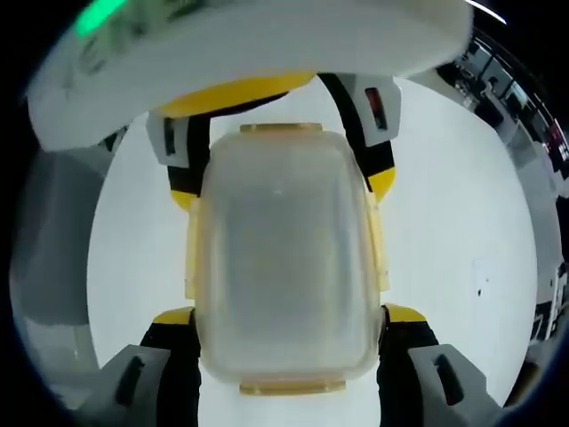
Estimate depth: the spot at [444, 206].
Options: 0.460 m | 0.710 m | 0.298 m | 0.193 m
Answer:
0.193 m
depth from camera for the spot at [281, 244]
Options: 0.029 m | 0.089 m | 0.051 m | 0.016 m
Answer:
0.089 m
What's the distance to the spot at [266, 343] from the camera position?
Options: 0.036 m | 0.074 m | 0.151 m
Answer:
0.074 m
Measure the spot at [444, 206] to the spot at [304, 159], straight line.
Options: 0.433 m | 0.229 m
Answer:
0.229 m
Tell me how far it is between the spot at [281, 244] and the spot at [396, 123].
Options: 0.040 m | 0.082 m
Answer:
0.082 m
